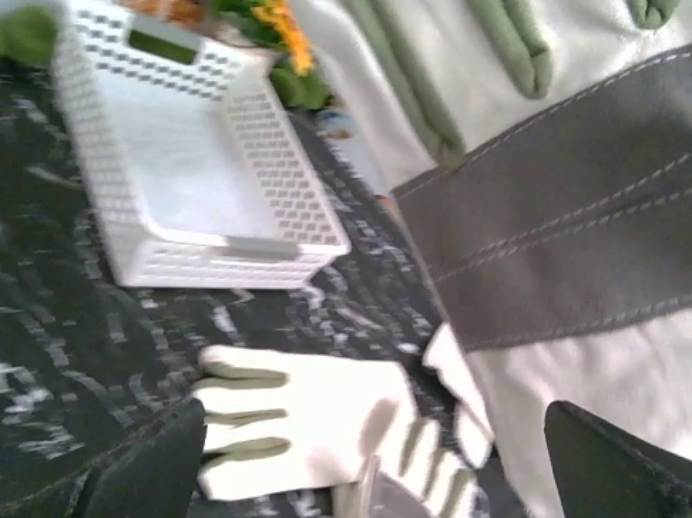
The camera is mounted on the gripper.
Q1. Should the jaws be shifted right to match up with the glove @ (296, 421)?
Options: No | Yes
A1. No

Q2. Please estimate how far the glove @ (296, 421) lies ahead of the gripper tips along its pointing axis.
Options: 8.9 centimeters | 18.3 centimeters | 4.4 centimeters
A2. 18.3 centimeters

